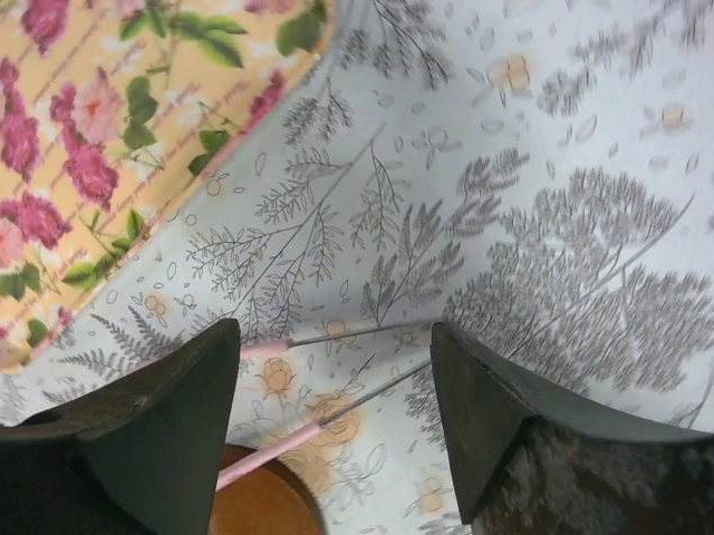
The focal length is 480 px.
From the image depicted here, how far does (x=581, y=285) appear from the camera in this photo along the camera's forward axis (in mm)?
221

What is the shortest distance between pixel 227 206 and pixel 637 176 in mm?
191

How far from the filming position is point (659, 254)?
0.211 meters

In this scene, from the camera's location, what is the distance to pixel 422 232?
0.231m

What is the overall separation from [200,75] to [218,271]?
100 mm

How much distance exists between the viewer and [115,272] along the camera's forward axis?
0.841 feet

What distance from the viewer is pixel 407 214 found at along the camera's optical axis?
0.758ft

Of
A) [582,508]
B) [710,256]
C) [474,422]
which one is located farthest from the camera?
[710,256]

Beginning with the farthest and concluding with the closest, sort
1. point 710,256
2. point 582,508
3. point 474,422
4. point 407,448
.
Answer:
point 407,448 → point 710,256 → point 474,422 → point 582,508

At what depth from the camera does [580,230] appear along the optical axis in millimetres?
216

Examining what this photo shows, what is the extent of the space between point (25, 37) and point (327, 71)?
0.170m

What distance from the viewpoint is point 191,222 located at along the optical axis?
0.256 metres

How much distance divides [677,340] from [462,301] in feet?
0.308

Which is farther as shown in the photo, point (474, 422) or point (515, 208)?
point (515, 208)

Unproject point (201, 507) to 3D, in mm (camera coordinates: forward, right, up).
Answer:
(111, -37, -56)

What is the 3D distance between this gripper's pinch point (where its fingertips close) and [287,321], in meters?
0.110

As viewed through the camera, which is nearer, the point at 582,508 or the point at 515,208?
the point at 582,508

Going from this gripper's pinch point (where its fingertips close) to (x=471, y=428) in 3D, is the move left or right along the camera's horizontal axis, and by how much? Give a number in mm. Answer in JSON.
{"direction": "right", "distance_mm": 33}

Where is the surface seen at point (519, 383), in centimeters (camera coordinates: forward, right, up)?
(9.8, 3.3, -2.3)

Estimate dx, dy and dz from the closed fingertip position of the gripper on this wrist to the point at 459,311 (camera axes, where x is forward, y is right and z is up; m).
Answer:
(0.086, 0.056, -0.001)

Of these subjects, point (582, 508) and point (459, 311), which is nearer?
point (582, 508)

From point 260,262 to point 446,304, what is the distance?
0.098 metres

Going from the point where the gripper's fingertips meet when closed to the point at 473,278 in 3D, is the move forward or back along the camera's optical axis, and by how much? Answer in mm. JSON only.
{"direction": "forward", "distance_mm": 81}

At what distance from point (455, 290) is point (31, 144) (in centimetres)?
24.6

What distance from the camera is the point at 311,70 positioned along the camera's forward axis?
8.95 inches

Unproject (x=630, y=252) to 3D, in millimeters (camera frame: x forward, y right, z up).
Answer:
(214, 119, 7)

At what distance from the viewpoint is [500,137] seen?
216 millimetres
